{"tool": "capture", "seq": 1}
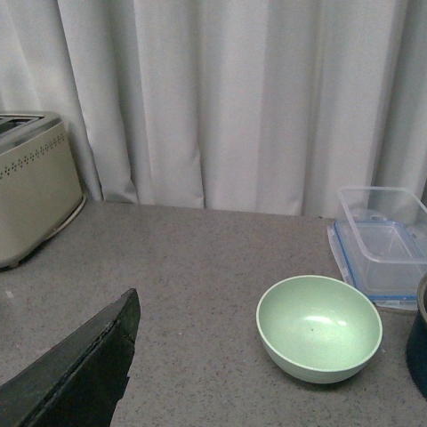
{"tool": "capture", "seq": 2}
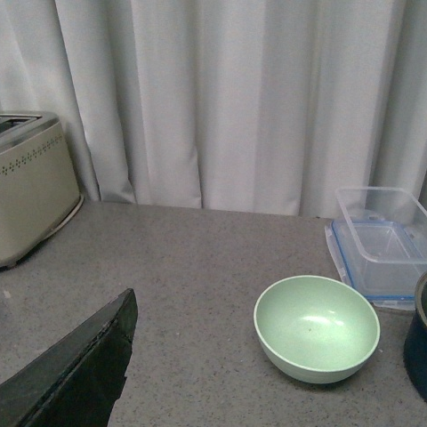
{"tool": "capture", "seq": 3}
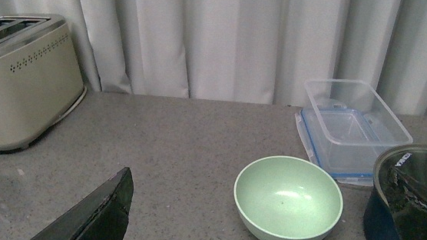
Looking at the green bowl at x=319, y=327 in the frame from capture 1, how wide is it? 133 mm
